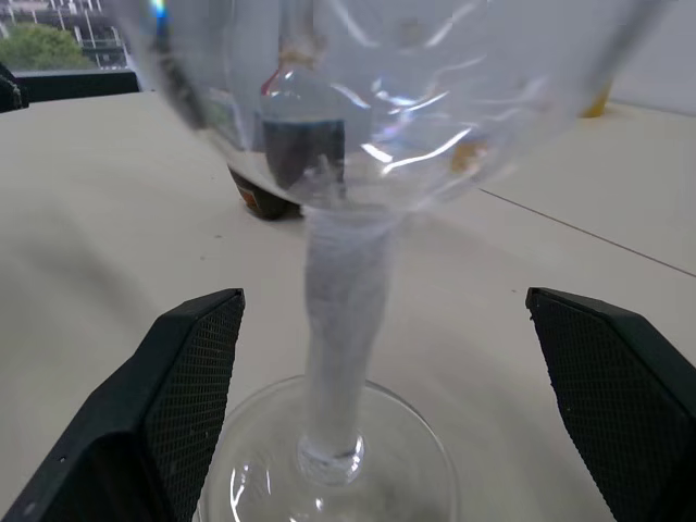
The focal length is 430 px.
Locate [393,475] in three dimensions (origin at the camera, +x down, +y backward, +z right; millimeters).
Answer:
(64, -126, 14)

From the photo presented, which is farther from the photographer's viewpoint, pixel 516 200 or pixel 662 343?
pixel 516 200

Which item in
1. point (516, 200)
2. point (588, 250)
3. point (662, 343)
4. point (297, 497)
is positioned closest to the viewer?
point (662, 343)

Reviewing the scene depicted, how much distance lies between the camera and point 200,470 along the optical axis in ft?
0.240

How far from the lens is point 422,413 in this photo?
0.136m

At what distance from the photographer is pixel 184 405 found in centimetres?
6.6

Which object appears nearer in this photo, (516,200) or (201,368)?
(201,368)

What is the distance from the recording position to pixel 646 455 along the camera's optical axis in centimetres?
6.3

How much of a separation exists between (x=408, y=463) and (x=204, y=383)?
79 millimetres

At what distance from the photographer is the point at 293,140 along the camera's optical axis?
121mm

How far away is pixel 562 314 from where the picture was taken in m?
0.086

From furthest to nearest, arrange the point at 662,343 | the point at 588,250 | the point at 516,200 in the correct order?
1. the point at 516,200
2. the point at 588,250
3. the point at 662,343

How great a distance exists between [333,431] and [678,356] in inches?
3.81

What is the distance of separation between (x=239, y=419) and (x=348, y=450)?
0.037 m

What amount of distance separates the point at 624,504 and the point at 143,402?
7.5 centimetres

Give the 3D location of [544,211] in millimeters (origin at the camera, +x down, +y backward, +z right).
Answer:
(-32, -283, 132)

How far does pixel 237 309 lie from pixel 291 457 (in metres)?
0.059

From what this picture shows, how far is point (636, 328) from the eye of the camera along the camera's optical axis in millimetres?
71

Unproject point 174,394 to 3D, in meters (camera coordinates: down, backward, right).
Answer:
(0.020, -0.063, -0.025)

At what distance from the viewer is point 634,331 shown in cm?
7.1

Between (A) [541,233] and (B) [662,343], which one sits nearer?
(B) [662,343]

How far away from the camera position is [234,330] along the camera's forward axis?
9.6cm
